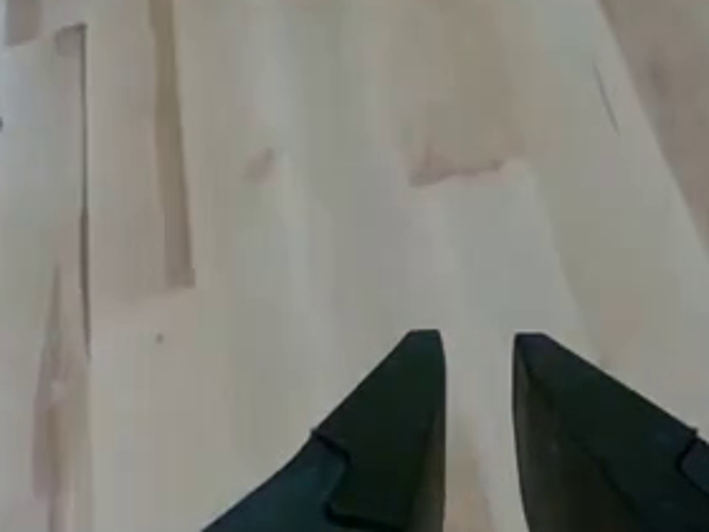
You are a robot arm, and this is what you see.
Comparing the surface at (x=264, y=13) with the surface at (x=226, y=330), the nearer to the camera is the surface at (x=226, y=330).
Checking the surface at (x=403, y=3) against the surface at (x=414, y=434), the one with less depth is the surface at (x=414, y=434).
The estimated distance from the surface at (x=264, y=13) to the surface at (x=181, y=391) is 0.170 m.
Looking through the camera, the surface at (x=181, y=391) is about 0.295 m away.
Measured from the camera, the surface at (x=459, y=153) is 0.305 m away.
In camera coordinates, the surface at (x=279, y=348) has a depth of 0.292 m.
